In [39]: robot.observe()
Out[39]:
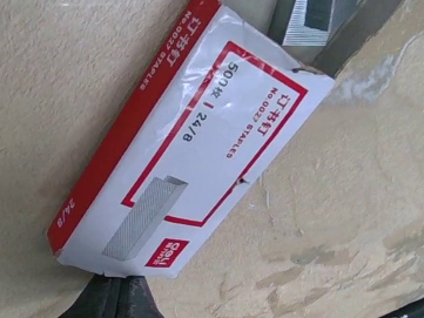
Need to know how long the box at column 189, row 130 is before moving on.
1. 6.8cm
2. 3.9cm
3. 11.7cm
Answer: 1
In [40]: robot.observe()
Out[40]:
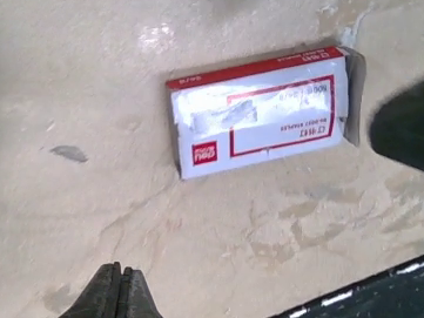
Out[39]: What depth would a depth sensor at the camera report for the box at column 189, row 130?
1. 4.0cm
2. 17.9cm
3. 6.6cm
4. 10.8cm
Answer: 4
